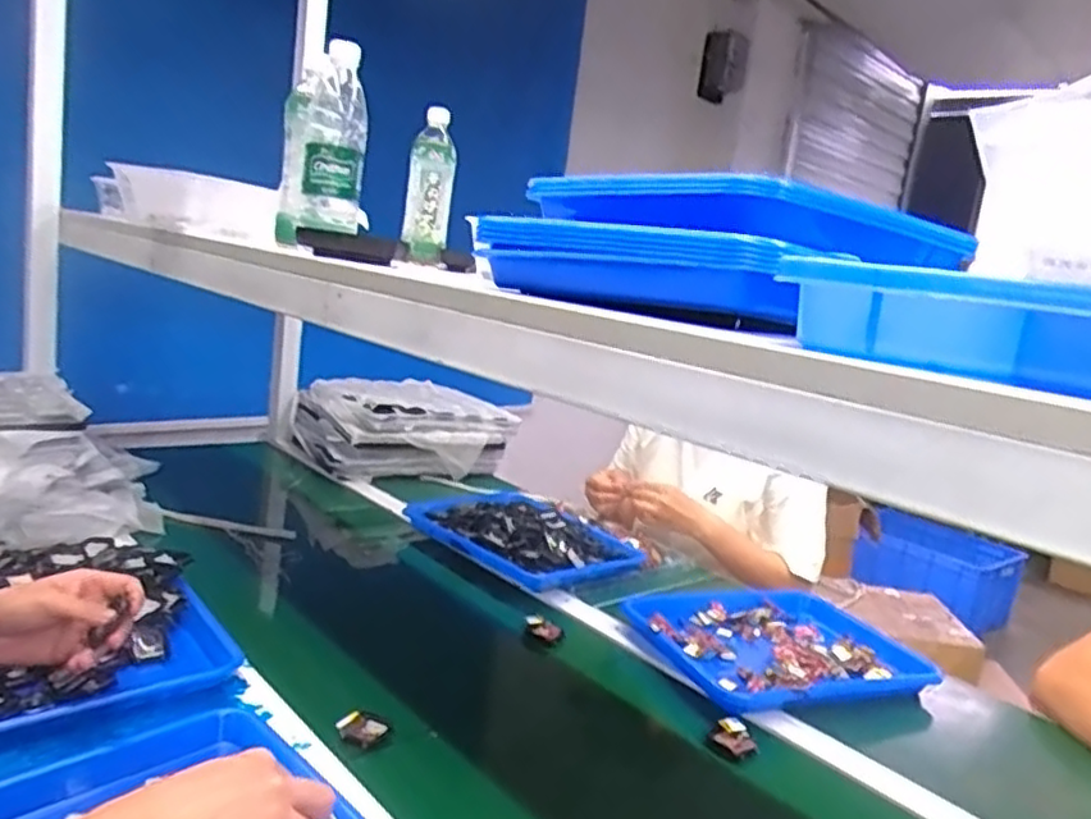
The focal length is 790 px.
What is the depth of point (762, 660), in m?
0.97
